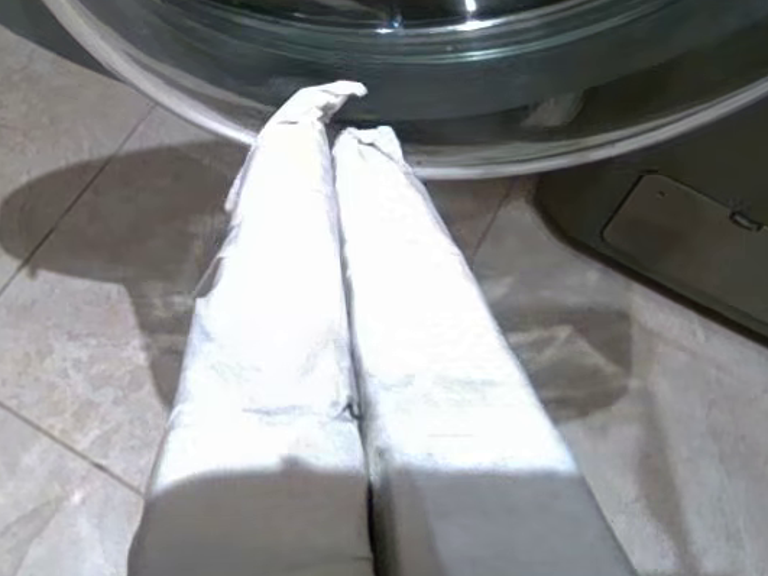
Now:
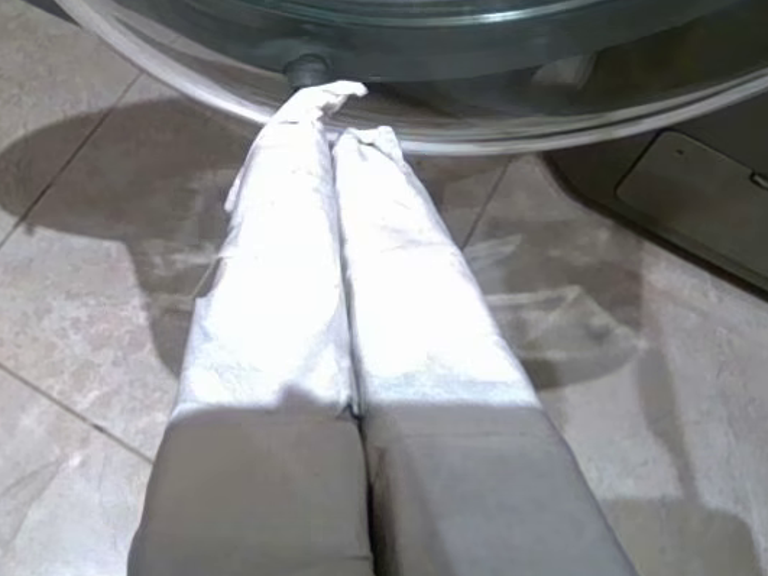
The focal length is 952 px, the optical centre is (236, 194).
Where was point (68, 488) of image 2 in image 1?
[69, 526]
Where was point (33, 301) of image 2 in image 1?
[36, 342]
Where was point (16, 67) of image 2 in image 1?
[21, 116]
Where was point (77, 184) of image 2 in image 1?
[79, 228]
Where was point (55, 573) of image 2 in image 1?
out of view
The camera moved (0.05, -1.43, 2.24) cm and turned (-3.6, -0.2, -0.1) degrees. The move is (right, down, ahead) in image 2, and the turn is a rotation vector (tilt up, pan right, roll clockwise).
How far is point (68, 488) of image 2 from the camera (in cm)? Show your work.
Match in image 1: (69, 526)
Lens distortion: small
Corrected for the turn = (69, 526) rotated by (3.6, 0.2, 0.1) degrees = (75, 460)
Disparity in y = 460 - 488 = -28 px
Pixels from centre = 460 - 194 = 266 px
Depth = (focal length · move down - pixels from centre · move ahead) / disparity = (952 · (-1.43) - 266 · 2.24) / (-28) = (-1361.36 - 595.84) / (-28) = -1957.2 / (-28) = 69.9 cm
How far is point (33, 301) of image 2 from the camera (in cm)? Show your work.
Match in image 1: (36, 342)
Lens distortion: small
Corrected for the turn = (36, 342) rotated by (3.6, 0.2, 0.1) degrees = (41, 281)
Disparity in y = 281 - 301 = -20 px
Pixels from centre = 281 - 194 = 87 px
Depth = (focal length · move down - pixels from centre · move ahead) / disparity = (952 · (-1.43) - 87 · 2.24) / (-20) = (-1361.36 - 194.88) / (-20) = -1556.24 / (-20) = 77.8 cm
